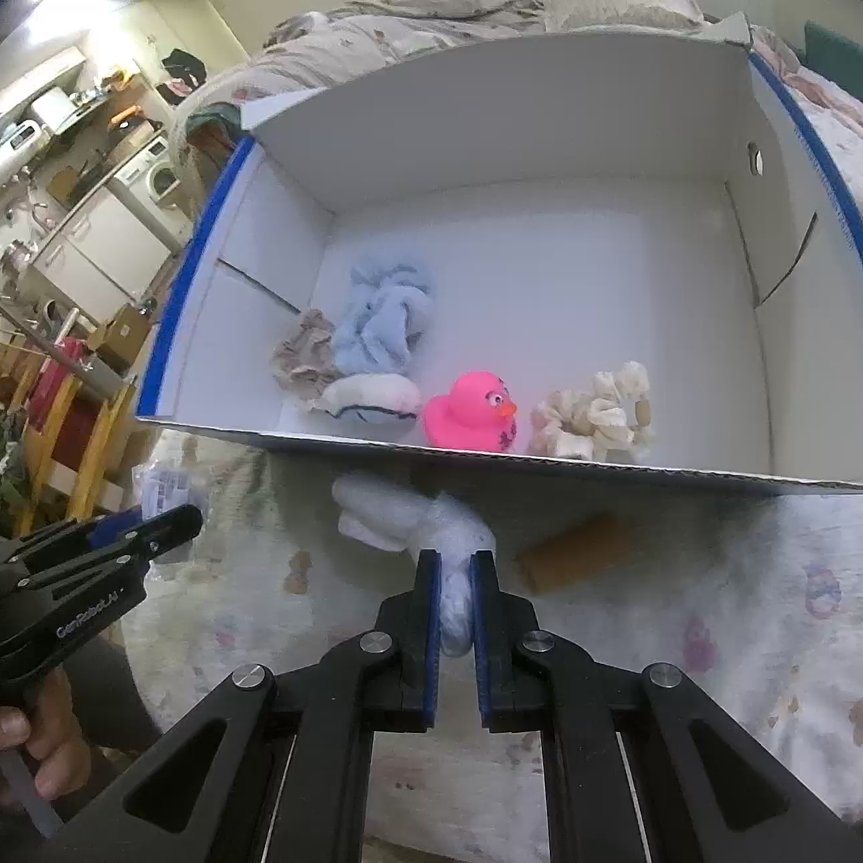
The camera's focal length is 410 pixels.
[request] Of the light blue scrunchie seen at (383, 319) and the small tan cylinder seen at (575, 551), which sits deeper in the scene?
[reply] It's the light blue scrunchie.
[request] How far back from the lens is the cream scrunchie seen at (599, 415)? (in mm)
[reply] Around 179 millimeters.
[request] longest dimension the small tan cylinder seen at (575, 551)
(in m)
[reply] I'd say 0.055 meters.
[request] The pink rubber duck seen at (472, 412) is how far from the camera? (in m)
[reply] Somewhere near 0.191 meters.
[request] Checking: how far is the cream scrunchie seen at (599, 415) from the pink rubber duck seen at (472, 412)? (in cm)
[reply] Straight line: 5.9 centimeters.
